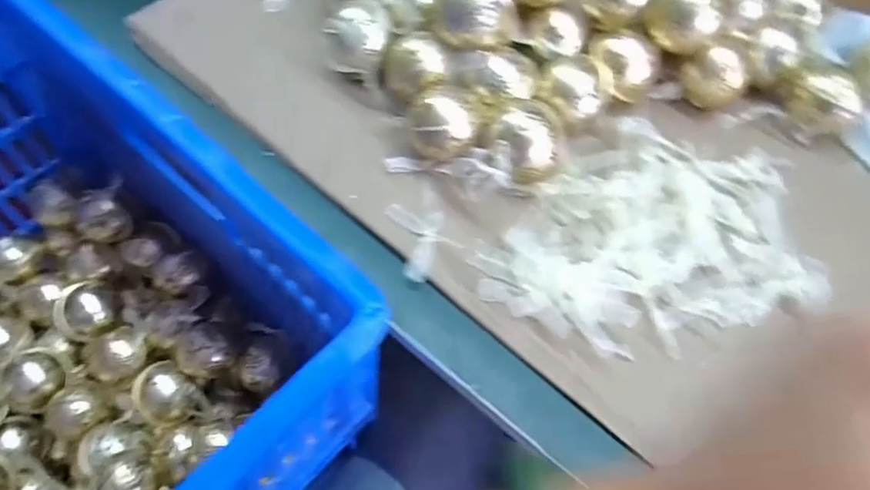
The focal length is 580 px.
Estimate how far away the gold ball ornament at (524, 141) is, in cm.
41.2
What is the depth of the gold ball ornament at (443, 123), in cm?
41.8
